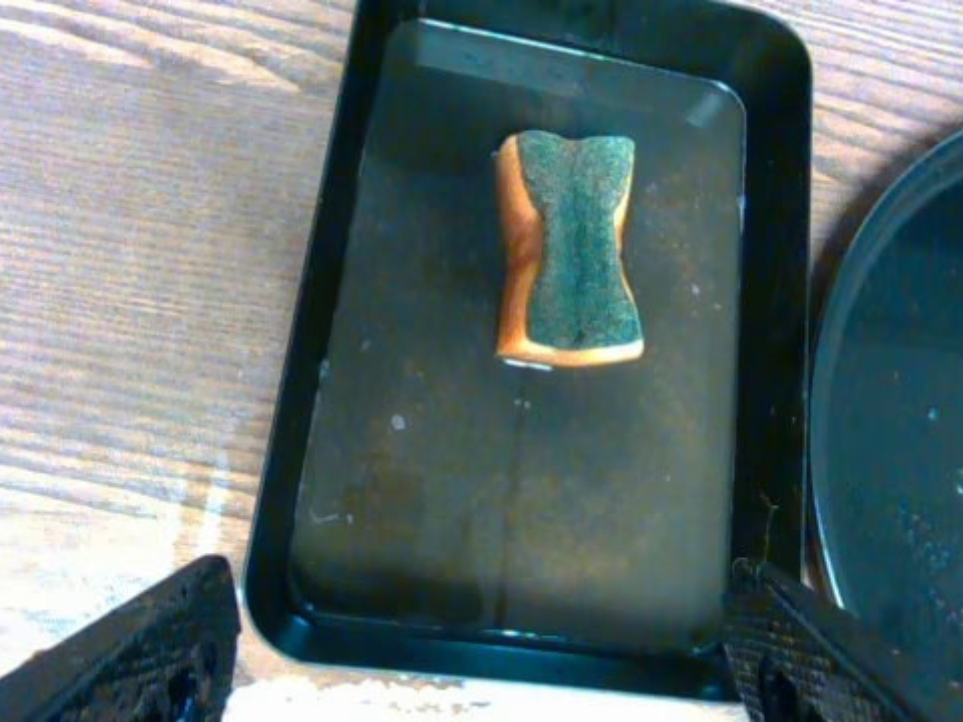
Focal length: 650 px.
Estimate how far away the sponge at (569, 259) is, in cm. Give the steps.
Physical span ≈ 8.8 cm
Edge pixels: (569, 141), (569, 366)
Apparent span = 366 - 141 = 225 px
Distance from the camera = focal length * physical span / apparent span = 650 * 8.8 / 225 = 25.4 cm
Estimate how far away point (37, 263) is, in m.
0.24
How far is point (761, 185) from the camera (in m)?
0.29
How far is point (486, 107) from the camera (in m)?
0.28
